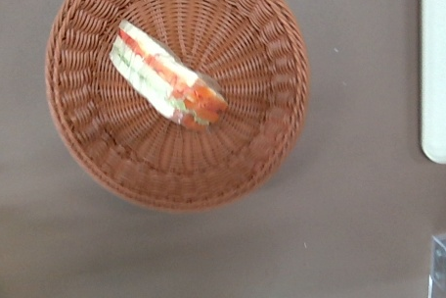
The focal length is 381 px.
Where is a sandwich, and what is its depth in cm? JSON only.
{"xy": [167, 78], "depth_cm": 36.6}
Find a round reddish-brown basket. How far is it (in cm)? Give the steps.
Position in the image: (101, 159)
Opposite edges: (46, 82), (308, 82)
Size in pixels = 308 - 46 = 262 px
True size ≈ 29.0 cm
Distance from the camera = focal length × true size / size in pixels = 381 × 29.0 / 262 = 42.2 cm
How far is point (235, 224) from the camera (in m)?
0.553
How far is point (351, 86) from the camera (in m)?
0.486
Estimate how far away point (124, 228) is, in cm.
54.7
